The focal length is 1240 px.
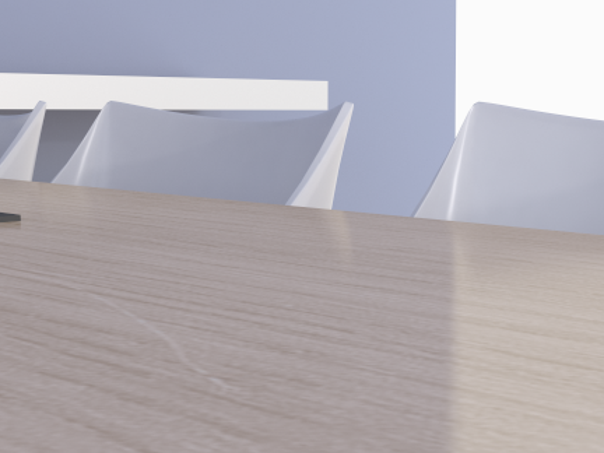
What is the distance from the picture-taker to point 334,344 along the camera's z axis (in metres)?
0.37

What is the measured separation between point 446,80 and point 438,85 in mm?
39

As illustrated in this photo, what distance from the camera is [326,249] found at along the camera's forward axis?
0.61 m

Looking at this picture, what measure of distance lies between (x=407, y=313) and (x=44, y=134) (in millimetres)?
2397

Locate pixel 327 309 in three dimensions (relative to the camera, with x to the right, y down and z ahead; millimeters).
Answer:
(9, 28, 431)

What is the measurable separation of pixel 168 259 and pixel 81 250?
57 mm

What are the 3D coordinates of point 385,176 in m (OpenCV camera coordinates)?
(0.23, -0.14, 3.38)

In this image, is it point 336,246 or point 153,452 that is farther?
point 336,246

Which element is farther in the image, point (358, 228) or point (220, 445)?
point (358, 228)

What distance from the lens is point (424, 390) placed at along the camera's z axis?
308 millimetres

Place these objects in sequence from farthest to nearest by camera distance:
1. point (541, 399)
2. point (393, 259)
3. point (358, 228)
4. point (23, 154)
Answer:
point (23, 154)
point (358, 228)
point (393, 259)
point (541, 399)

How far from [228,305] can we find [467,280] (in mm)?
107

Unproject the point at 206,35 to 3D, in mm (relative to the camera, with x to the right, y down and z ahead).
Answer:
(-228, -456, 2977)

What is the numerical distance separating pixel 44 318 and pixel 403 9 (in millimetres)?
3047

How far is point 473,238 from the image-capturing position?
65cm

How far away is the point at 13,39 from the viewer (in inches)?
105

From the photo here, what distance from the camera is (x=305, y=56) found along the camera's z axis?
3173mm

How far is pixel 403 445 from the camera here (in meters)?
0.26

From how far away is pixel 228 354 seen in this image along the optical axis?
1.17 feet

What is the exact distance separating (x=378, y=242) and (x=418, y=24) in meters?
2.86

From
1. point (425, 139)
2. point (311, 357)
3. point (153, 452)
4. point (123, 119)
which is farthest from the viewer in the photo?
point (425, 139)

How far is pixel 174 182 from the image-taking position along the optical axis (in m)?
1.45

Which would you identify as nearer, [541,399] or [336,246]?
[541,399]
